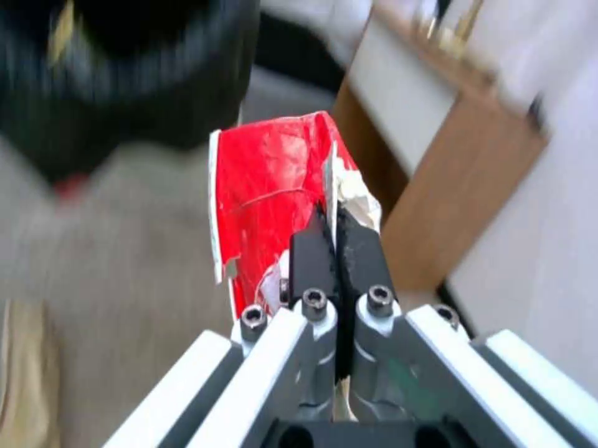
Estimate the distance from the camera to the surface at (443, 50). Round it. 26 inches.
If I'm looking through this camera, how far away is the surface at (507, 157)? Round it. 27 inches.
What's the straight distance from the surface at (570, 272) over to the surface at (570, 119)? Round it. 10 inches.
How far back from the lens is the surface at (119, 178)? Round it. 27 inches.
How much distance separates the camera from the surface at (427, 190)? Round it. 27 inches.
